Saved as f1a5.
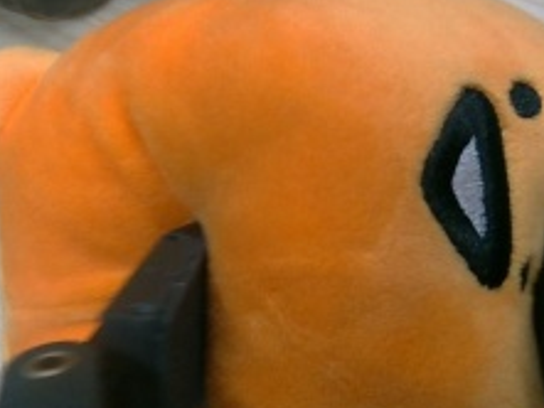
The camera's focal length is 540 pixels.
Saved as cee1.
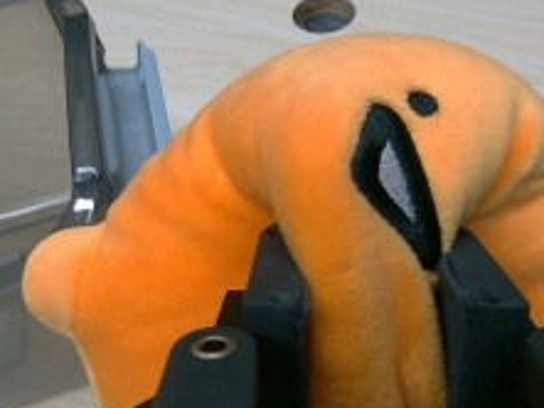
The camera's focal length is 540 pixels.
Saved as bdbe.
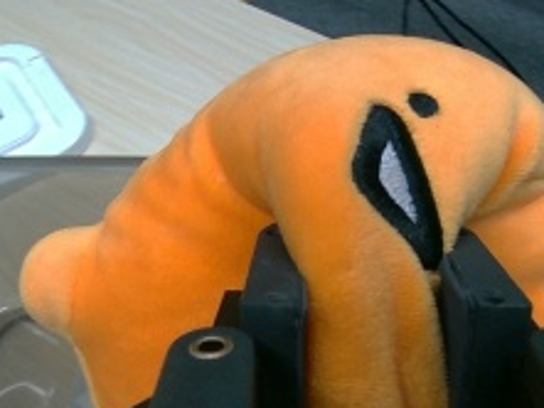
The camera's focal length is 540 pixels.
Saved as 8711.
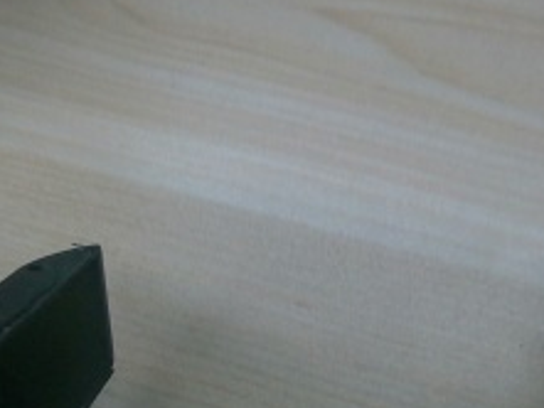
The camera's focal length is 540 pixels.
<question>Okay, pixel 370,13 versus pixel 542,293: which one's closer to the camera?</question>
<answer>pixel 542,293</answer>
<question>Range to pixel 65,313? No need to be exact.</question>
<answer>It's roughly 0.07 m from the lens.</answer>
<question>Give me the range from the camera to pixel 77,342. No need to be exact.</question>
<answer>I'd estimate 0.08 m.</answer>
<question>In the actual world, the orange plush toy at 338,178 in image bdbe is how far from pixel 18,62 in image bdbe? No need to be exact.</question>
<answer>0.52 m or so.</answer>
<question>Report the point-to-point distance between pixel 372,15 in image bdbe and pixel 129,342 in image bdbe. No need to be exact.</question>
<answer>Around 1.63 m.</answer>
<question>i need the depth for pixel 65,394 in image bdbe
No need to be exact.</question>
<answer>The depth is 0.34 m.</answer>
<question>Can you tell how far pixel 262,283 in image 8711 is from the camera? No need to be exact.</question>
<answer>I'd say 0.12 m.</answer>
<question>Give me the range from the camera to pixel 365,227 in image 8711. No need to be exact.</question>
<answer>0.12 m, roughly.</answer>
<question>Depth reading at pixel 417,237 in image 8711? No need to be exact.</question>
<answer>I'd say 0.12 m.</answer>
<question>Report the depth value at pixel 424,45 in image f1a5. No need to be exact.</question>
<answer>Roughly 0.08 m from the viewpoint.</answer>
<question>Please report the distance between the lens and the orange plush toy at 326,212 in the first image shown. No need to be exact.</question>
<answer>0.08 m from the camera.</answer>
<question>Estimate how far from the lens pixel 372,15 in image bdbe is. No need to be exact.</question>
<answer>Looks like 1.60 m.</answer>
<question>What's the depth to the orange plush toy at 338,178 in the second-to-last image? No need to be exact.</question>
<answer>Estimated at 0.08 m.</answer>
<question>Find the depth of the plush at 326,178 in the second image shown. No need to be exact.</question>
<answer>Roughly 0.08 m from the viewpoint.</answer>
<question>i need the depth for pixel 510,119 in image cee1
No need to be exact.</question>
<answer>0.09 m.</answer>
